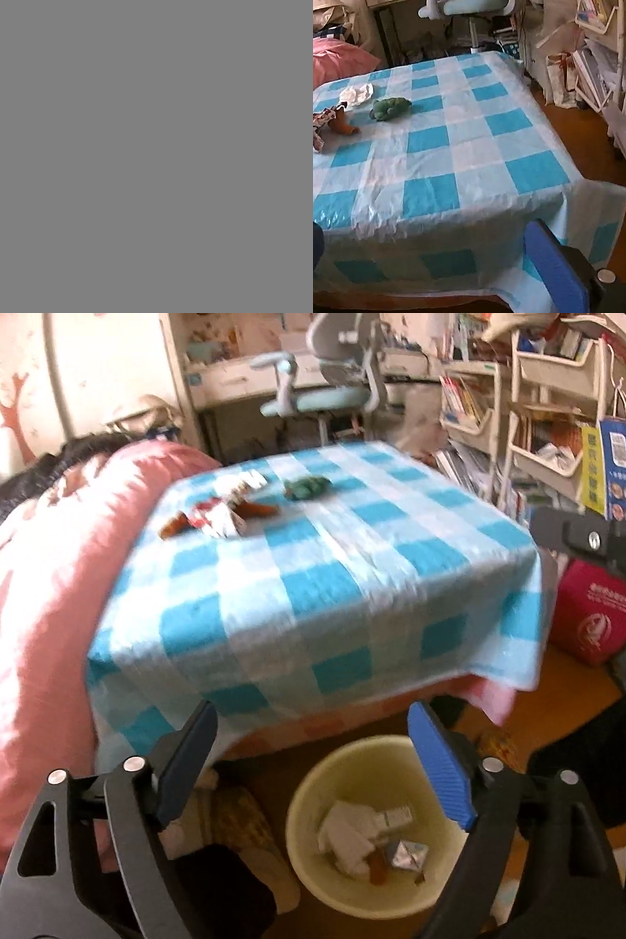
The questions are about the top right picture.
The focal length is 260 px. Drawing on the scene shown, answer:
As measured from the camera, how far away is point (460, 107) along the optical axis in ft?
1.343

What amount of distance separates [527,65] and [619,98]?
74.7 cm

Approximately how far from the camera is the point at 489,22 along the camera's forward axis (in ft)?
5.705

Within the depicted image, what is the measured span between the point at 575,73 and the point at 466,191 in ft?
3.420

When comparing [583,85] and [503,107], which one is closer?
[503,107]

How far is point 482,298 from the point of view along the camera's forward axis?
37.7 centimetres

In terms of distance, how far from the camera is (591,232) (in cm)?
26.5

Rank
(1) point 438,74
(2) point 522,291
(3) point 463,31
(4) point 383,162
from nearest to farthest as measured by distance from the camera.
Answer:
(2) point 522,291
(4) point 383,162
(1) point 438,74
(3) point 463,31

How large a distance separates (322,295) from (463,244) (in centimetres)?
33.0

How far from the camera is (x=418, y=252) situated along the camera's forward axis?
0.258 metres

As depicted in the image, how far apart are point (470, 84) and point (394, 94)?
15.1cm

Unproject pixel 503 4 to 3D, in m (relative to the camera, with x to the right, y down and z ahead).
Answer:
(0.159, -0.608, 0.926)

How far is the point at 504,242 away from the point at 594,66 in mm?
964

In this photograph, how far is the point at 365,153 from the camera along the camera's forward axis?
34.0 cm

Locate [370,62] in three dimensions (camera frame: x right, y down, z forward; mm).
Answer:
(-399, -392, 971)

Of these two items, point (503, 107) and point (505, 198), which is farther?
point (503, 107)

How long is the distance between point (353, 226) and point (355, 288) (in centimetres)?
14.2

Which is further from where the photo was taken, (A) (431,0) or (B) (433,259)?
(A) (431,0)

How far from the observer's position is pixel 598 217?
0.876 ft

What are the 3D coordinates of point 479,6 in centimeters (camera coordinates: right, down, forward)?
(5.9, -58.4, 90.5)

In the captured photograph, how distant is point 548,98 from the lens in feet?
4.139

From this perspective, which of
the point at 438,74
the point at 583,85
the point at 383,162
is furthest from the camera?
the point at 583,85

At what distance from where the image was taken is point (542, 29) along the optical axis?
1038 millimetres
